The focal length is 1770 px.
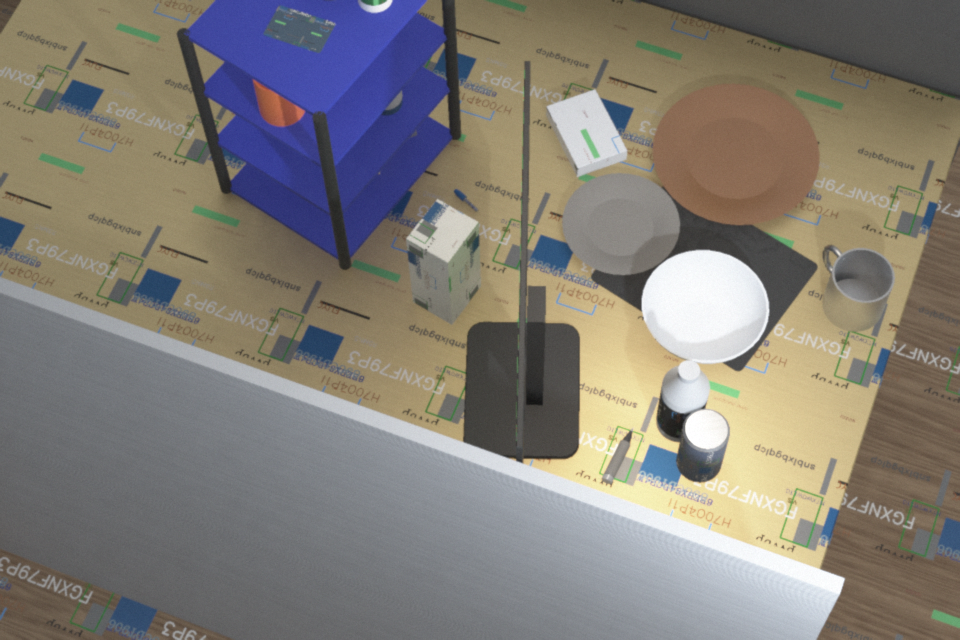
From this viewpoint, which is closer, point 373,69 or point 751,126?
point 373,69

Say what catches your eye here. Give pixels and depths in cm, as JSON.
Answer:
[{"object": "bowl", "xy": [705, 306], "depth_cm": 268.7}, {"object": "monitor", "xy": [500, 365], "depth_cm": 264.3}]

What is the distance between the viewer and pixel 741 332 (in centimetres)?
265.4

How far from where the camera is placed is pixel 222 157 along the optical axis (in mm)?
2712

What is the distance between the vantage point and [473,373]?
103.87 inches

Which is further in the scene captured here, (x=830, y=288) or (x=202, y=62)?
(x=202, y=62)

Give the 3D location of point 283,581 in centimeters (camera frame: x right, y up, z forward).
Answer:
(-32.4, -43.1, 292.8)

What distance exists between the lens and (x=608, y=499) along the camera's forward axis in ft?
6.909

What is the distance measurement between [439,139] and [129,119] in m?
0.504

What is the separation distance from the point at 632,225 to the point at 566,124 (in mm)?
200

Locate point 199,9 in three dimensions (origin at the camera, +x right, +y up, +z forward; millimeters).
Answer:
(-468, 519, 2963)

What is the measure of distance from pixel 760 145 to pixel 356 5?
732 millimetres

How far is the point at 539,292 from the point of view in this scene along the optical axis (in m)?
2.393

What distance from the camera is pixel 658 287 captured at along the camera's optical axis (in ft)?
8.752

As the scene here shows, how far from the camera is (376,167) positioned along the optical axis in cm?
264.9

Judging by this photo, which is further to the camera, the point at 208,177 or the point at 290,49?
the point at 208,177

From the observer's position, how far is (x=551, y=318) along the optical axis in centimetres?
268.9

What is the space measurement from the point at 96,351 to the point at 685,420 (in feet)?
2.660
